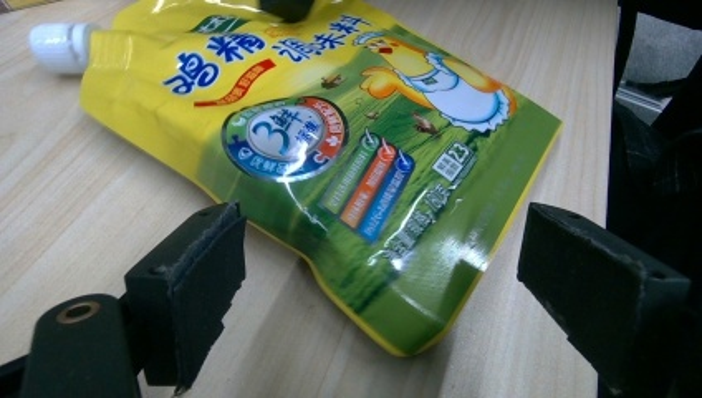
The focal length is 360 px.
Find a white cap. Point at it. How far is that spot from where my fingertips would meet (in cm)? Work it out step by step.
Where the fingertips would meet: at (383, 219), depth ~ 11.2 cm
White cap: at (58, 45), depth ~ 14.6 cm
Ahead = object depth - fingertip depth = 14.6 - 11.2 = 3.4 cm
Right of the fingertips ~ -13.0 cm
Down from the fingertips ~ -6.9 cm
Straight-line distance = sqrt(ahead**2 + right**2 + down**2) = sqrt(3.4**2 + (-13.0)**2 + (-6.9)**2) = 15.1 cm
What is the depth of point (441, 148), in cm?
13.4
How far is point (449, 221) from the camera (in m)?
0.123
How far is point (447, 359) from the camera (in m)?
0.118
